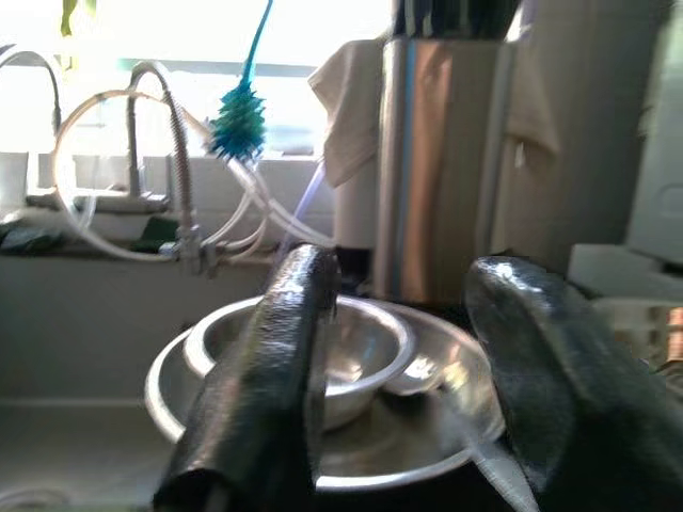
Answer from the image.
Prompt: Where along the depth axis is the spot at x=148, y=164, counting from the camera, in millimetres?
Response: 588

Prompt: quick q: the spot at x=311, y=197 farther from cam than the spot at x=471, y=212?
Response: yes

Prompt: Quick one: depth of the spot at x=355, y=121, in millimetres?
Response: 460

